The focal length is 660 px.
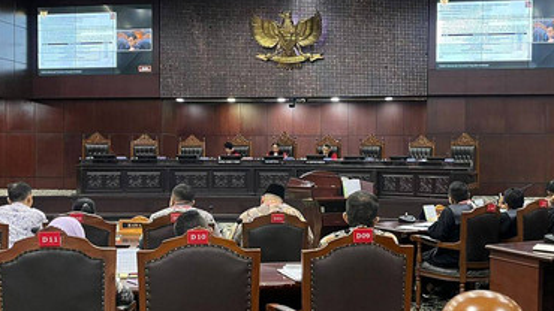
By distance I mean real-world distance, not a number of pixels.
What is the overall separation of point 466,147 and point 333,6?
166 inches

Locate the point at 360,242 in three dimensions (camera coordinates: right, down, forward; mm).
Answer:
(348, 366, 2742)

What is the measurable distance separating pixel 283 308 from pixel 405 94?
36.6 feet

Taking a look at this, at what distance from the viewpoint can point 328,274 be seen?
2.70 metres

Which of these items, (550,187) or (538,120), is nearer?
(550,187)

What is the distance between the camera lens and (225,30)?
47.4 ft

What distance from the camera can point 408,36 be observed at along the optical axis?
13621 millimetres

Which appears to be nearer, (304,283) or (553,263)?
(304,283)

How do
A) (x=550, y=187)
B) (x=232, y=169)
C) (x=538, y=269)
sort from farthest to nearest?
(x=232, y=169)
(x=550, y=187)
(x=538, y=269)

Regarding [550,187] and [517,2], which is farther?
[517,2]

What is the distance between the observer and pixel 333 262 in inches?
107

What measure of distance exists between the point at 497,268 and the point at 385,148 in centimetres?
972

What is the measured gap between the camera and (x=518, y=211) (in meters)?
5.20

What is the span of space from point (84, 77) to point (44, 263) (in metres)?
12.9

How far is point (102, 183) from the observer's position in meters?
12.1

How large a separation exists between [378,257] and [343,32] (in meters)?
11.7

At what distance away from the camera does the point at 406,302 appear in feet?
9.01

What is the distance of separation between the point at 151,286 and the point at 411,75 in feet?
38.5

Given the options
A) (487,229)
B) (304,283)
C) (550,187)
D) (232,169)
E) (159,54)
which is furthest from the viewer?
(159,54)

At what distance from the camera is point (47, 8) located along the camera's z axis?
14945 mm

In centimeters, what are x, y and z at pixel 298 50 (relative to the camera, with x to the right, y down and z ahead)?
(47, -227, 1415)

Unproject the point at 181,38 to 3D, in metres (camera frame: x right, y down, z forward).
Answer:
(-2.07, -2.57, 14.51)

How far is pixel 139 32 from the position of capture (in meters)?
14.6
